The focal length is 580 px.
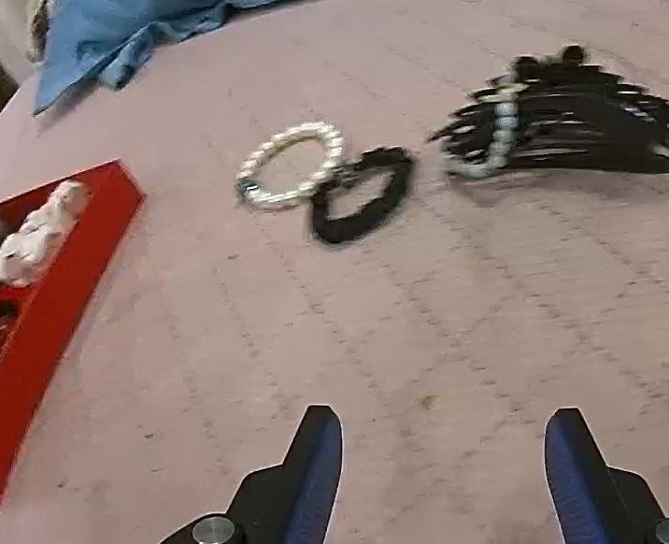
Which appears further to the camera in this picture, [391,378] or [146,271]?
[146,271]

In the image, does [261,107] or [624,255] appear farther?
[261,107]

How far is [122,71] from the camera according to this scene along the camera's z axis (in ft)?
1.925

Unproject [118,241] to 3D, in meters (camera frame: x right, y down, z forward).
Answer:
(-0.145, -0.020, 0.365)

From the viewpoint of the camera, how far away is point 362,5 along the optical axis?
44.1 cm

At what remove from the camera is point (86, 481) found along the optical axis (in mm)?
241

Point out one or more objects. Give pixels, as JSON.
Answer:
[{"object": "black hair tie", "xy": [362, 194]}, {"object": "white pearl bracelet", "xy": [292, 164]}]

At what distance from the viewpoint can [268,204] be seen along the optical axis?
307mm

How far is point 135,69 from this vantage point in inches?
23.88

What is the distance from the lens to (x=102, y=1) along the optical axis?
24.78 inches

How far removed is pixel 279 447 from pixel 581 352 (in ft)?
0.372

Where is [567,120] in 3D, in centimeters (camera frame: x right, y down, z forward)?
(9.1, -6.1, 20.8)

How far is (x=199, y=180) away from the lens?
36.5 cm

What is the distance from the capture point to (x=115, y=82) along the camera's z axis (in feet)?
1.931

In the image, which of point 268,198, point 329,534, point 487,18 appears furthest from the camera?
point 487,18

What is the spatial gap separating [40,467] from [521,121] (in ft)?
0.937

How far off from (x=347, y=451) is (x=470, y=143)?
13.7 cm

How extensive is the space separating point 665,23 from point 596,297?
0.189 metres
